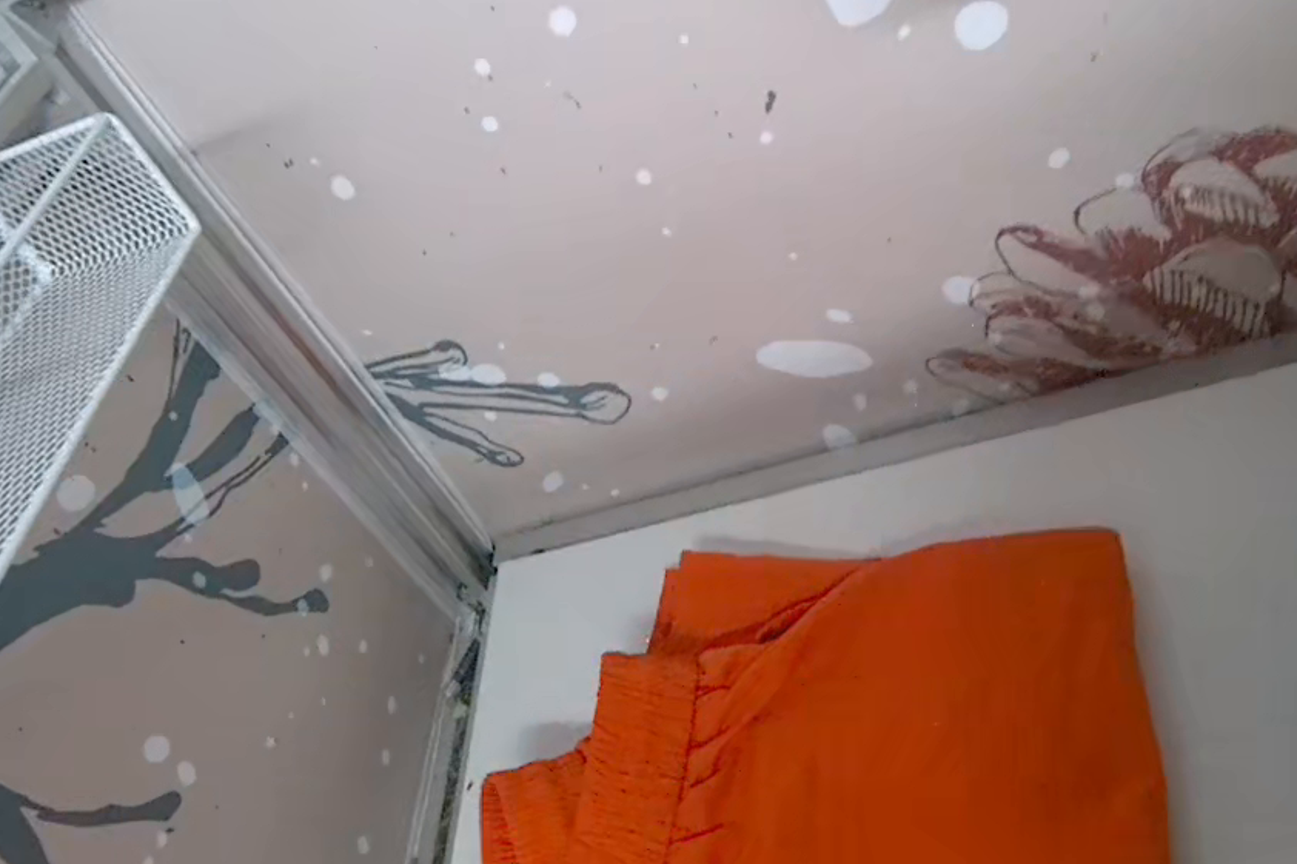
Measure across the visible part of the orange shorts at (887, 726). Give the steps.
Real size ≈ 30.2 cm
Edges: (482, 815), (1139, 671)
Size in the image = √((1139 - 482)² + (815 - 671)²) = 673 px
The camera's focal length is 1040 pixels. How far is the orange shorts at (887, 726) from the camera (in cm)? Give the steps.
Distance from the camera = focal length × real size / size in the image = 1040 × 30.2 / 673 = 46.7 cm
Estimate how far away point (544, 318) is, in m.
0.596
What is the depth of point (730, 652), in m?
0.510
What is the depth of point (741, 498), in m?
0.640
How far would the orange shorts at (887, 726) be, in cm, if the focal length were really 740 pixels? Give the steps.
Distance from the camera = focal length × real size / size in the image = 740 × 30.2 / 673 = 33.2 cm
